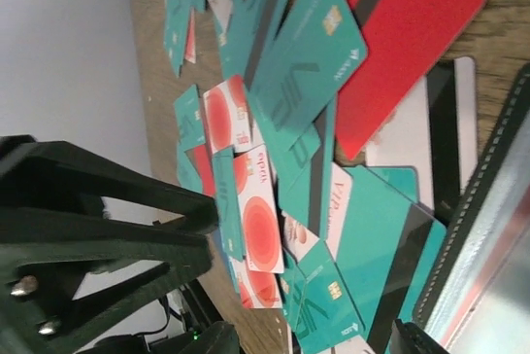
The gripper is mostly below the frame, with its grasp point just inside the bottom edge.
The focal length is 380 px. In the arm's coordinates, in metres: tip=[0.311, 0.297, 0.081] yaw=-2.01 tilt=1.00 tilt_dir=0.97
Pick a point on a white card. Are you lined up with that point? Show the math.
White card: at (342, 182)
Where the gripper would land if lowered straight down: (459, 284)
Offset right in the picture ≈ -0.076 m
Offset up in the picture ≈ 0.018 m
Picture right, in the arm's axes = (cos(yaw), sin(yaw)) = (cos(-2.01), sin(-2.01)) = (-0.425, -0.905)
Picture up, in the arm's axes = (-sin(yaw), cos(yaw)) = (0.905, -0.425)
Move = offset right · picture right + offset up · picture up = -0.076 · (-0.425, -0.905) + 0.018 · (0.905, -0.425) = (0.049, 0.061) m
Goal = tip + move = (0.311, 0.297) + (0.049, 0.061) = (0.360, 0.358) m
Distance to move = √(0.049² + 0.061²) = 0.078 m
Lined up (within 0.02 m)? 0.078 ≥ 0.02, so no
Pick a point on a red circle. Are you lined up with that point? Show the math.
Red circle: at (218, 120)
Where the gripper would land if lowered straight down: (459, 284)
Offset right in the picture ≈ -0.238 m
Offset up in the picture ≈ 0.037 m
Picture right, in the arm's axes = (cos(yaw), sin(yaw)) = (cos(-2.01), sin(-2.01)) = (-0.425, -0.905)
Picture up, in the arm's axes = (-sin(yaw), cos(yaw)) = (0.905, -0.425)
Move = offset right · picture right + offset up · picture up = -0.238 · (-0.425, -0.905) + 0.037 · (0.905, -0.425) = (0.135, 0.200) m
Goal = tip + move = (0.311, 0.297) + (0.135, 0.200) = (0.446, 0.497) m
Distance to move = √(0.135² + 0.200²) = 0.241 m
Lined up (within 0.02 m)? 0.241 ≥ 0.02, so no
